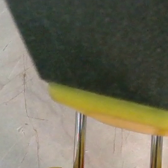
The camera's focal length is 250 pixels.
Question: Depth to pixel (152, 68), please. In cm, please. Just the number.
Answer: 4.0

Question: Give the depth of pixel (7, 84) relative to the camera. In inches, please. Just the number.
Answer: 6.6

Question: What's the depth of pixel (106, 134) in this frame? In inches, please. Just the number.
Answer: 6.0

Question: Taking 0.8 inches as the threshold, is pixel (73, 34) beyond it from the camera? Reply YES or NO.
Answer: YES

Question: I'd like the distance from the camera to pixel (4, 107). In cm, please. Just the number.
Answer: 16.7

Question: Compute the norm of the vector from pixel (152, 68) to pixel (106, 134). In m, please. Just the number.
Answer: 0.116

